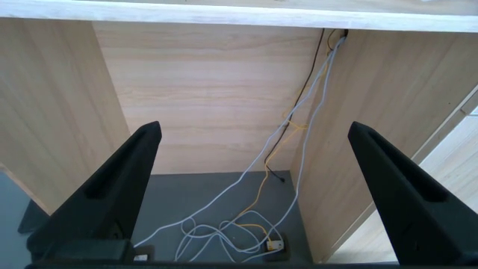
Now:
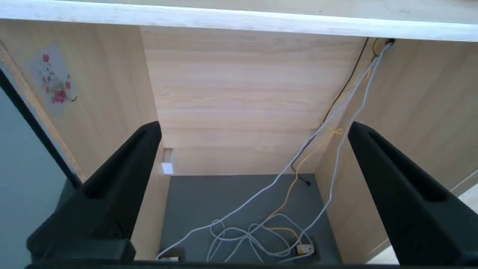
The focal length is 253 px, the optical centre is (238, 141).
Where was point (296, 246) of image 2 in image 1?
[265, 243]
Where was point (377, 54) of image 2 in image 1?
[332, 49]
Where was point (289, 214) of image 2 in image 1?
[261, 211]
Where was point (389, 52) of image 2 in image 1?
[342, 46]
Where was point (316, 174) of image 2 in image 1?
[291, 171]
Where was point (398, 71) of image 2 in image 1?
[350, 64]
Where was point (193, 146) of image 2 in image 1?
[163, 143]
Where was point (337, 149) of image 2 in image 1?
[303, 144]
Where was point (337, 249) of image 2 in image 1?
[307, 245]
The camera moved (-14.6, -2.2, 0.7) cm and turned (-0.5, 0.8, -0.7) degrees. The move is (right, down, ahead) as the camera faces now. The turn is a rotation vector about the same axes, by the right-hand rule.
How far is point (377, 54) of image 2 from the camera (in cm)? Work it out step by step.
In image 1: (332, 49)
Lens distortion: small
Corrected for the turn = (332, 49) rotated by (0.5, -0.8, 0.7) degrees = (329, 48)
Parallax in x = 329 − 377 = -48 px
Pixels from centre = 329 − 238 = 91 px
Depth = (focal length × move right − pixels from centre × move ahead) / parallax = (253 × (-14.6) − 91 × 0.7) / (-48) = (-3693.8 − 63.7) / (-48) = -3757.5 / (-48) = 78.3 cm
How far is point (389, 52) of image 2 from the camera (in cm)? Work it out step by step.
In image 1: (342, 46)
Lens distortion: small
Corrected for the turn = (342, 46) rotated by (0.5, -0.8, 0.7) degrees = (339, 45)
Parallax in x = 339 − 389 = -50 px
Pixels from centre = 339 − 238 = 101 px
Depth = (focal length × move right − pixels from centre × move ahead) / parallax = (253 × (-14.6) − 101 × 0.7) / (-50) = (-3693.8 − 70.7) / (-50) = -3764.5 / (-50) = 75.3 cm
